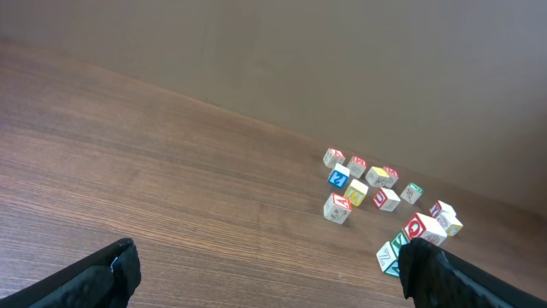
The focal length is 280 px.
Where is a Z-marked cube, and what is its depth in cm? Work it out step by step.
Location: (337, 208)
Edge pixels: (325, 203), (349, 214)
Size in pixels = sqrt((349 - 325)^2 + (214 - 203)^2) = 26 px
Real size ≈ 3.7 cm
Depth = focal length * real size / size in pixels = 280 * 3.7 / 26 = 39.8 cm
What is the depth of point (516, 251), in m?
0.572
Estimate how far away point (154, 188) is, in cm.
33.2
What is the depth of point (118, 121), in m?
0.418
